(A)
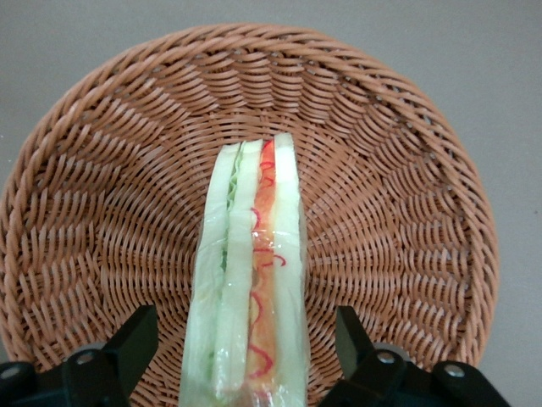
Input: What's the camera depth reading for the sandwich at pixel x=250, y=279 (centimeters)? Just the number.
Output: 14.1
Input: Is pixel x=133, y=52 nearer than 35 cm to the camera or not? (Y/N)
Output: Y
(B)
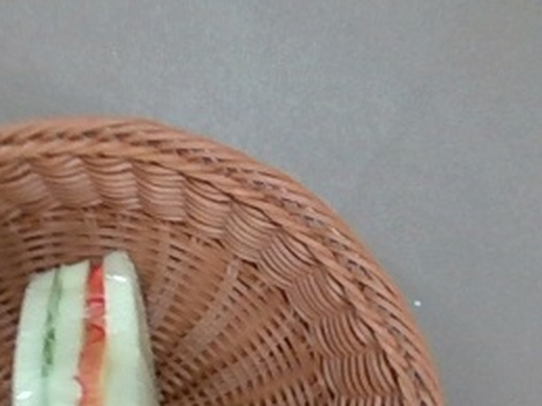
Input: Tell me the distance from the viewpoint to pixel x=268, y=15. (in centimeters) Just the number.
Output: 36.9
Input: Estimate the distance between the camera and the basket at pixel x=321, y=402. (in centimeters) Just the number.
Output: 36.7
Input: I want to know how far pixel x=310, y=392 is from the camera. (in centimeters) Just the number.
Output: 36.4
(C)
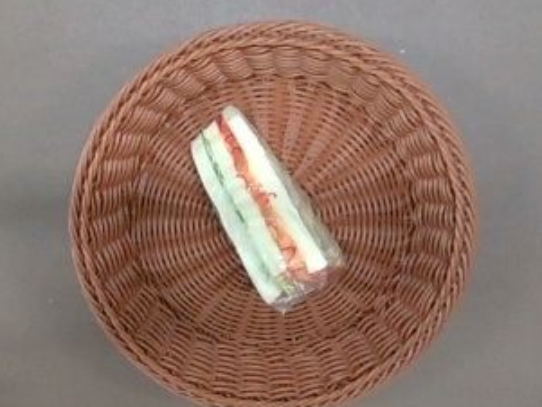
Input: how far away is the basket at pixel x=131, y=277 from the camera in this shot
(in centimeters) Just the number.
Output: 54.6
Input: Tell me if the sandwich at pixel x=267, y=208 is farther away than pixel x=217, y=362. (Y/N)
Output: N
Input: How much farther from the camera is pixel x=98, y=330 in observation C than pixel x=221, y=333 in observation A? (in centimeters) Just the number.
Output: 44.9
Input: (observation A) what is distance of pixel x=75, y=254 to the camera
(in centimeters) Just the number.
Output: 22.1
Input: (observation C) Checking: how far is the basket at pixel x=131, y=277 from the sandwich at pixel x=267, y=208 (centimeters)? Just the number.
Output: 14.9
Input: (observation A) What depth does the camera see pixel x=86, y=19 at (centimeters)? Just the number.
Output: 22.5
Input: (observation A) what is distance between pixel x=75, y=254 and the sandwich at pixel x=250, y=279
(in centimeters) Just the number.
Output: 14.8
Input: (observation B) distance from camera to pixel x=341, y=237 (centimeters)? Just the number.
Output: 31.8
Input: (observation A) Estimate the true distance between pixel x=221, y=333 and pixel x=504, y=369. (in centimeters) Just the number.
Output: 25.7
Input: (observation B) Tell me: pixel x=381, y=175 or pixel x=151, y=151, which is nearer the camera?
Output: pixel x=151, y=151
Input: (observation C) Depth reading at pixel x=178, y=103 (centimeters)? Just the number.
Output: 52.5
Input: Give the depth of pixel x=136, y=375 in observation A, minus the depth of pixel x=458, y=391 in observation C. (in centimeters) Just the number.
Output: -46.7
